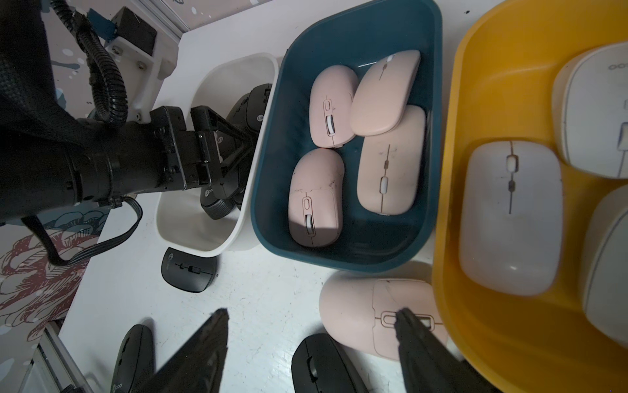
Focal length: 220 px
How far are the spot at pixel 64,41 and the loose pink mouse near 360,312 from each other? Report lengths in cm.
72.2 cm.
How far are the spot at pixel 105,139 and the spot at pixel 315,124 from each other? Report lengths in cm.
18.7 cm.
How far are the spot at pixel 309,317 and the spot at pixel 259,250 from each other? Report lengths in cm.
9.9 cm.
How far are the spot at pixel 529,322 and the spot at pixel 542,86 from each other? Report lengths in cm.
18.1 cm.
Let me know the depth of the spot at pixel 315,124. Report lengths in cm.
25.7 cm.
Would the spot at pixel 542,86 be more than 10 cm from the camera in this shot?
Yes.
